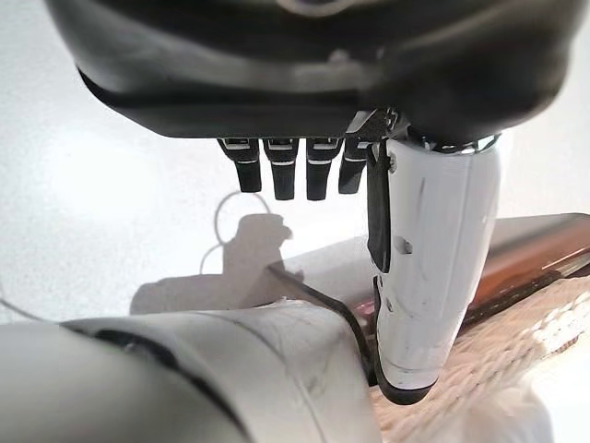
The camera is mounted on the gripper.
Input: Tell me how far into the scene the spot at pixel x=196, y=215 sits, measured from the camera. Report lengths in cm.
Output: 36.5 centimeters
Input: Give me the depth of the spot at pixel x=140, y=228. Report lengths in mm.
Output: 352 millimeters
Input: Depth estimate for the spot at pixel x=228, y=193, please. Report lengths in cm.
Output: 37.7 centimeters
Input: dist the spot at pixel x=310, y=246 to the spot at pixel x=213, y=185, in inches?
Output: 5.7 inches
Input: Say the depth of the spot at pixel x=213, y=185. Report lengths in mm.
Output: 376 millimeters
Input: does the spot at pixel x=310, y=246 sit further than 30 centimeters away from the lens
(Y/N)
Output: Y
